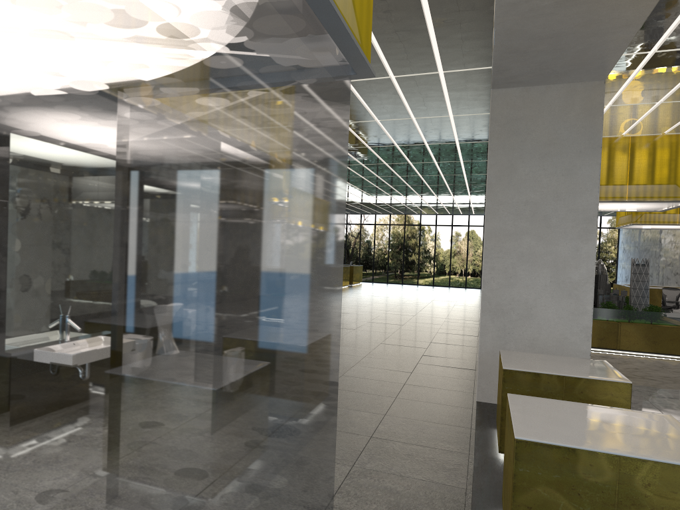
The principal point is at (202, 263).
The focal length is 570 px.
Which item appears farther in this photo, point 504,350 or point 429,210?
point 429,210

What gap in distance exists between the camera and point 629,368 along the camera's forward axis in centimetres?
1345

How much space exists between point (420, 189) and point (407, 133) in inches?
568

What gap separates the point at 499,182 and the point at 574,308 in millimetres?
2369

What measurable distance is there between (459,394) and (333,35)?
8.53 metres

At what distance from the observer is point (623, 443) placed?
13.7 feet

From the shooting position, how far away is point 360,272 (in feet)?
152

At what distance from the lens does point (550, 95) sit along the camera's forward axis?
9.30 m

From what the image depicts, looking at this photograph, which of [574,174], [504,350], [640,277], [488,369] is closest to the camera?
[504,350]

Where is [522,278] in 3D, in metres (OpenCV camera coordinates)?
(5.37, 0.25, 9.50)

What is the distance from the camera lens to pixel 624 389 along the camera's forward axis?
638 centimetres

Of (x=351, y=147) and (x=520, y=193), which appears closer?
(x=520, y=193)

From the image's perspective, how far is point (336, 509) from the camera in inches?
215

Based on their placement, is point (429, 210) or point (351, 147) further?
point (429, 210)

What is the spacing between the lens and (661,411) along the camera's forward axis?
9.60m

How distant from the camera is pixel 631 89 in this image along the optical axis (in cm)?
1111

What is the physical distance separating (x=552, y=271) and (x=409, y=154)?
10.7 metres

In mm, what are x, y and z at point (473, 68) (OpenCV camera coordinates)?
(4953, -3546, 10312)

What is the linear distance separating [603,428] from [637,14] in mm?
5002

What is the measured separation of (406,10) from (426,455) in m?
5.99

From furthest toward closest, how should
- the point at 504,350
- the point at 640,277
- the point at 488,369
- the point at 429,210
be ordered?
1. the point at 429,210
2. the point at 640,277
3. the point at 488,369
4. the point at 504,350

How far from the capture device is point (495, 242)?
9672mm

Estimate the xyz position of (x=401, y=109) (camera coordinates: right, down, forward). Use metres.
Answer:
(4.68, -3.62, 13.30)
